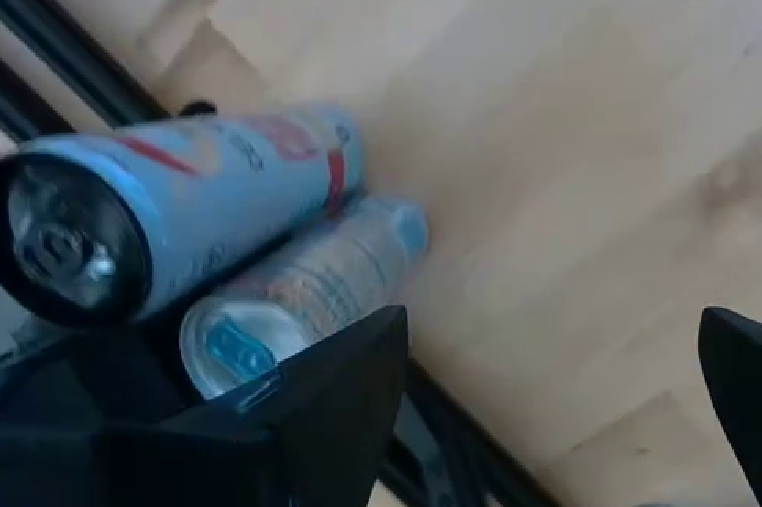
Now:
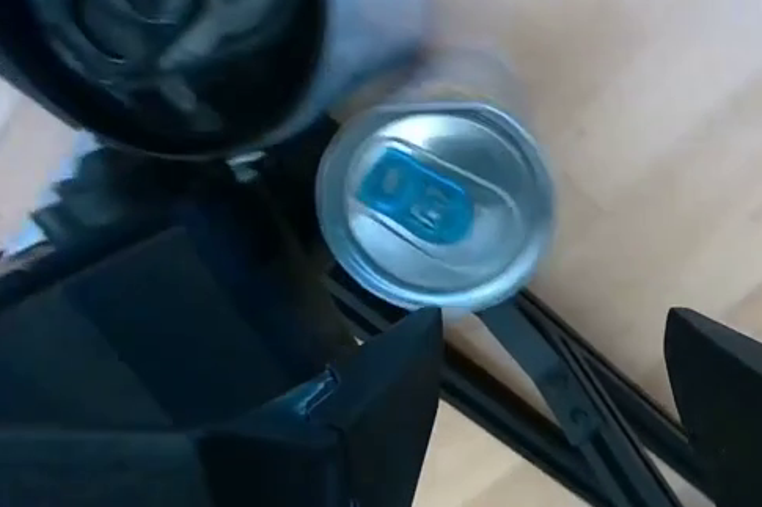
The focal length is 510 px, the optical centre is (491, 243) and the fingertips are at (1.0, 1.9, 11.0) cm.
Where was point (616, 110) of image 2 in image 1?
[507, 245]
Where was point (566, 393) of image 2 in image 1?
[439, 481]
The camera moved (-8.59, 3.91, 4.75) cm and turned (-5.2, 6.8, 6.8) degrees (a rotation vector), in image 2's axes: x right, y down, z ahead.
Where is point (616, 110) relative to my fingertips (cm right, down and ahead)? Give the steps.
In image 1: (507, 245)
Lens distortion: small
With the camera's turn undone = (507, 245) rotated by (5.2, -6.8, -6.8) degrees = (444, 200)
Parallax in x = 444 - 616 = -172 px
Pixels from centre = 444 - 491 = -47 px
Depth = (focal length * move right - pixels from centre * move ahead) / parallax = (510 * (-8.59) - (-47) * 4.75) / (-172) = (-4380.9 - (-223.25)) / (-172) = -4157.65 / (-172) = 24.2 cm
Right of the camera = (x - centre x) * depth / focal length = (616 - 491) * 24.2 / 510 = 5.9 cm
Down from the camera = (y - centre y) * depth / focal length = (110 - 243) * 24.2 / 510 = -6.3 cm
From the fingertips = (right, down, depth) - fingertips = (5.9, -6.3, 24.2) - (1.0, 1.9, 11.0) = (4.9, -8.2, 13.2) cm
Would closing now pinch that exact spot? no
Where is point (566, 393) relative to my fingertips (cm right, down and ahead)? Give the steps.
In image 1: (439, 481)
Lens distortion: small
With the camera's turn undone = (439, 481) rotated by (5.2, -6.8, -6.8) degrees = (406, 438)
Parallax in x = 406 - 566 = -160 px
Pixels from centre = 406 - 491 = -85 px
Depth = (focal length * move right - pixels from centre * move ahead) / parallax = (510 * (-8.59) - (-85) * 4.75) / (-160) = (-4380.9 - (-403.75)) / (-160) = -3977.15 / (-160) = 24.9 cm
Right of the camera = (x - centre x) * depth / focal length = (566 - 491) * 24.9 / 510 = 3.7 cm
Down from the camera = (y - centre y) * depth / focal length = (393 - 243) * 24.9 / 510 = 7.3 cm
From the fingertips = (right, down, depth) - fingertips = (3.7, 7.3, 24.9) - (1.0, 1.9, 11.0) = (2.7, 5.4, 13.9) cm
Would closing now pinch that exact spot? no
